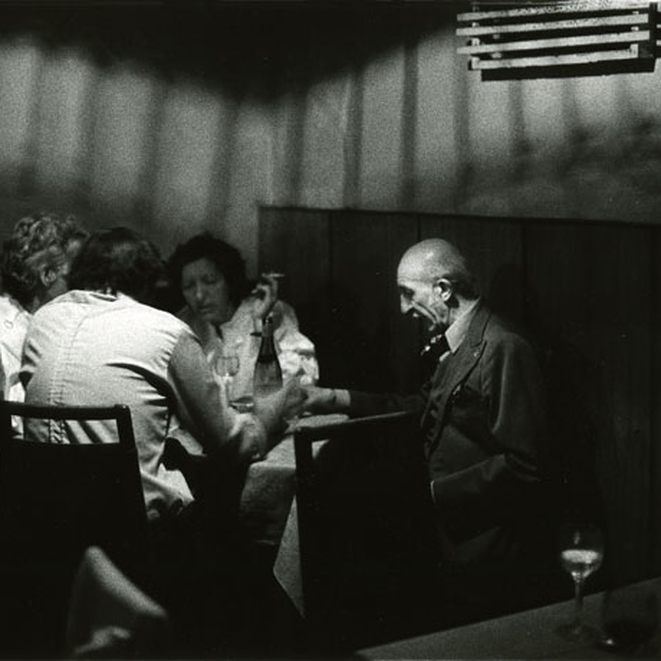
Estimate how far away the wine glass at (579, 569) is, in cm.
236.7
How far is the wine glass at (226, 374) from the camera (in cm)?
397.7
